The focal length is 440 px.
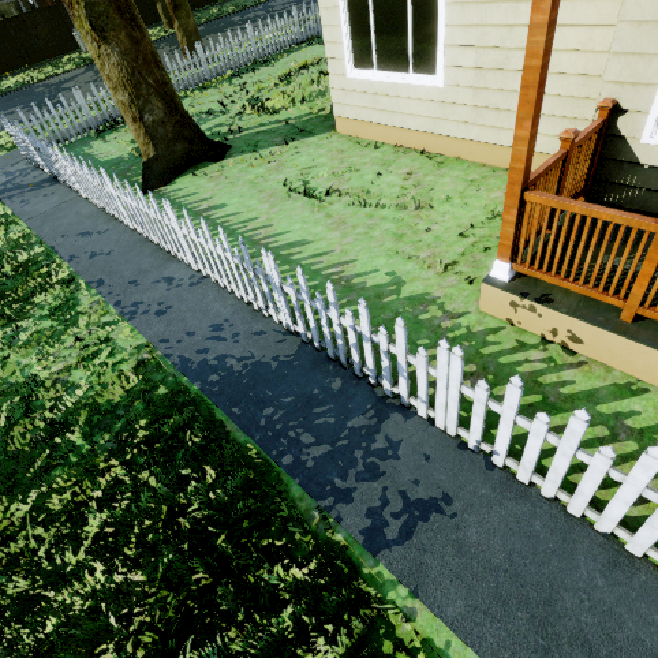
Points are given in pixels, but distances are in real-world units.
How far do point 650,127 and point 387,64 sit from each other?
428cm

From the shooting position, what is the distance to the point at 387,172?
7.39m

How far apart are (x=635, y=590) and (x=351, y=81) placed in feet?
26.6

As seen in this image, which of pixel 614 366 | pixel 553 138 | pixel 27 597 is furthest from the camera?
pixel 553 138

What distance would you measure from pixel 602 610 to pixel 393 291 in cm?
349

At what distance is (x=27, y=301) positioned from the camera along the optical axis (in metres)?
6.60

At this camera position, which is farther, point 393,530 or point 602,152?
point 602,152

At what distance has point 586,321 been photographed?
12.9ft

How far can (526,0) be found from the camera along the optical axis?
540 cm

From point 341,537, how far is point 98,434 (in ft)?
9.24

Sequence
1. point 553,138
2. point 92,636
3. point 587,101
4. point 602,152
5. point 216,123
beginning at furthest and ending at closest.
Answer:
point 216,123 → point 553,138 → point 587,101 → point 602,152 → point 92,636

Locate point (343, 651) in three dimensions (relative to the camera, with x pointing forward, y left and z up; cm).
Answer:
(280, -9, -210)

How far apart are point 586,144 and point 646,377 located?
246 cm

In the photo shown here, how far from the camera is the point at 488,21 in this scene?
19.0ft

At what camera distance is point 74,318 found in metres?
6.05

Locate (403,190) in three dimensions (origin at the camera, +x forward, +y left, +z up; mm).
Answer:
(6886, -1149, 2149)

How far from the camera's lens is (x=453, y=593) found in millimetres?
3000

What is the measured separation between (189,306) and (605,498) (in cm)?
492

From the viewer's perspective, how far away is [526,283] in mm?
4405

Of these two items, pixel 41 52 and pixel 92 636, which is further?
pixel 41 52

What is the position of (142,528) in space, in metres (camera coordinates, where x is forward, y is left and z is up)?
(3.59, 1.57, -1.68)

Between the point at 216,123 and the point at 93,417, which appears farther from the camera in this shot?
the point at 216,123

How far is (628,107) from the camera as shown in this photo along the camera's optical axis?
14.8ft
